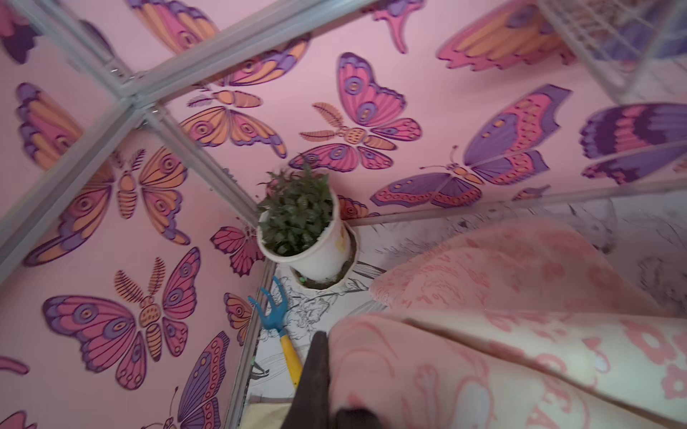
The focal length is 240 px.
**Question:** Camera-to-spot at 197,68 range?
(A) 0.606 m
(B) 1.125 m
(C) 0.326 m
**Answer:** (C)

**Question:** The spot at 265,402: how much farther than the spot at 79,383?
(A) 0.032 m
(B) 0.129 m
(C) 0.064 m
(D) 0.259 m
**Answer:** (B)

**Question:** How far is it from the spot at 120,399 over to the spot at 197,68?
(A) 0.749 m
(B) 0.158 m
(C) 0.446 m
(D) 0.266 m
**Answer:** (C)

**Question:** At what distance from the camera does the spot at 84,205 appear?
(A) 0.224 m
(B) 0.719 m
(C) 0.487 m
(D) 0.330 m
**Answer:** (D)

